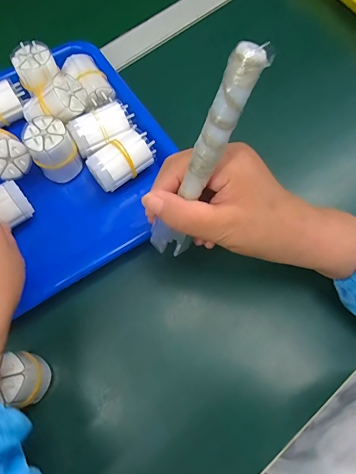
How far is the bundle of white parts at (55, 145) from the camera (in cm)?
34.4
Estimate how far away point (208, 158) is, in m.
0.216
